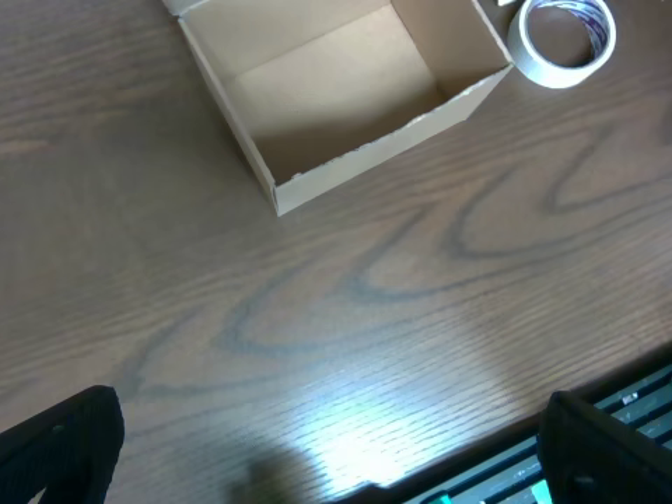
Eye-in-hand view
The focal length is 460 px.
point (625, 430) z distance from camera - 7.5 centimeters
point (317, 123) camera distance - 40.3 centimeters
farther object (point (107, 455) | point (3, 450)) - Point (107, 455)
